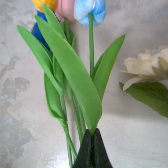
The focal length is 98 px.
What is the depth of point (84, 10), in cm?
9.9
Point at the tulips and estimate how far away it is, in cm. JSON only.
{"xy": [90, 8], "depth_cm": 9.7}
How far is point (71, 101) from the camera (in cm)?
14.9
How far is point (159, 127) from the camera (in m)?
0.130
